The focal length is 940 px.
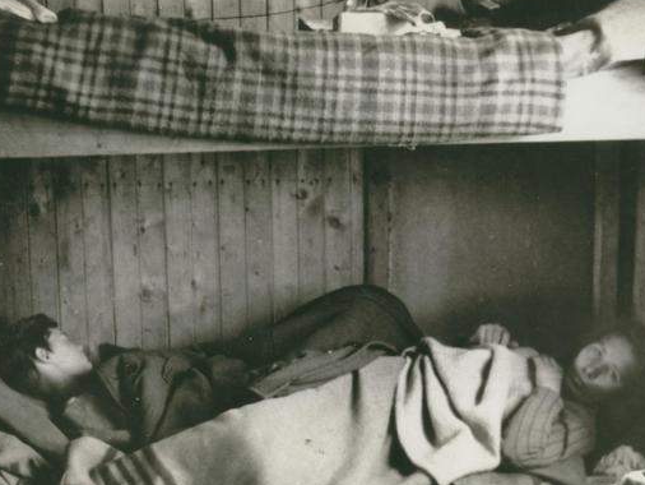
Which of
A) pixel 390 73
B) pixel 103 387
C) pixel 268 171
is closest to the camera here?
pixel 390 73

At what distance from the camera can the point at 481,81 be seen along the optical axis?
203 cm

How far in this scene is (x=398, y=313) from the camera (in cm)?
265

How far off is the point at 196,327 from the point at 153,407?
0.59 m

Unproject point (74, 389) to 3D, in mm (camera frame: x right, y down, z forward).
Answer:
(-652, 387, 2454)

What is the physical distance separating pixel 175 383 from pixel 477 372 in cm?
76

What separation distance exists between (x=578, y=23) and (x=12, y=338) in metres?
1.66

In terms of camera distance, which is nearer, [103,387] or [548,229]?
[103,387]

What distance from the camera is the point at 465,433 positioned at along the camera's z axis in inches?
86.6

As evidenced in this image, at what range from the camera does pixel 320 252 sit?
289 centimetres

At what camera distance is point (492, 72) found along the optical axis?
2.03 metres

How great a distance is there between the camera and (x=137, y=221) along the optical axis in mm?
2759

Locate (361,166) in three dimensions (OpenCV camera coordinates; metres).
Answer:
(0.12, -0.23, 2.88)

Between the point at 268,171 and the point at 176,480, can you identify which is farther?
the point at 268,171

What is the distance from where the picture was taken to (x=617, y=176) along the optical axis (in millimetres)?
2932

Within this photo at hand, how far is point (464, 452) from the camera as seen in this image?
2164 millimetres

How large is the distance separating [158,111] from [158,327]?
1075mm

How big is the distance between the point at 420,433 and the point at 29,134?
1.09m

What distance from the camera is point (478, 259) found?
298cm

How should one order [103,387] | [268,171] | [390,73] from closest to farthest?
[390,73]
[103,387]
[268,171]

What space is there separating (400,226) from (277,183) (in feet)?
1.34

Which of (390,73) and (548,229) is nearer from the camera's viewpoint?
(390,73)

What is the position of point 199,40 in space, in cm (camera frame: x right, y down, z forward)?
(-25, -41, 191)
